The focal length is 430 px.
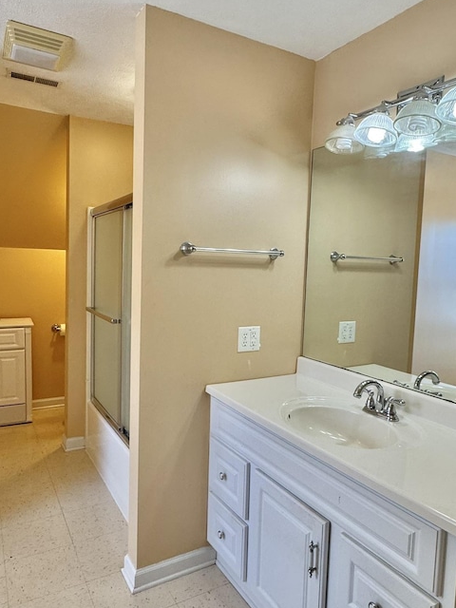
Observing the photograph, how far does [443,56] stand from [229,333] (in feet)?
4.41

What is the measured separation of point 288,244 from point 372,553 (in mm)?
1340

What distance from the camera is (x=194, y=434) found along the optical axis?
6.30 feet

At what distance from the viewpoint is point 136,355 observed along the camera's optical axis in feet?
5.94

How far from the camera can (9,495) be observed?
2.58m

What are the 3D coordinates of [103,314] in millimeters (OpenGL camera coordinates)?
(-800, -70, -2782)

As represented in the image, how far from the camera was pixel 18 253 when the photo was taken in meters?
3.92

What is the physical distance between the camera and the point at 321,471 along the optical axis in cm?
130

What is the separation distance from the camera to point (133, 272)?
1814mm

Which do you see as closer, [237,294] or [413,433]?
[413,433]

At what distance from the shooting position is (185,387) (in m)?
1.87

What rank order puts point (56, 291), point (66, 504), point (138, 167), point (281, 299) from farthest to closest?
point (56, 291), point (66, 504), point (281, 299), point (138, 167)

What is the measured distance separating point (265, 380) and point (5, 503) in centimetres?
171

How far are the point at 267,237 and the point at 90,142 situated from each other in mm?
1725

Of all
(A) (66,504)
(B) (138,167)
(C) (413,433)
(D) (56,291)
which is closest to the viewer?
(C) (413,433)

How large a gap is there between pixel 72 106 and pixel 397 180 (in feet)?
6.89

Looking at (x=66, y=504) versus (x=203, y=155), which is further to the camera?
(x=66, y=504)

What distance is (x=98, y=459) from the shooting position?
2.89m

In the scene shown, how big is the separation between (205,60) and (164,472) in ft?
5.78

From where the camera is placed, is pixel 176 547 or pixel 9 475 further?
pixel 9 475

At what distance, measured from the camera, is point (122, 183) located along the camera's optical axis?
124 inches

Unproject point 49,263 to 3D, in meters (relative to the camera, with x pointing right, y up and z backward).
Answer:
(-1.66, 0.38, -4.06)

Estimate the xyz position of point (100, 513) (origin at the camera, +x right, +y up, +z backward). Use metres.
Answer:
(-0.71, -1.17, -2.42)
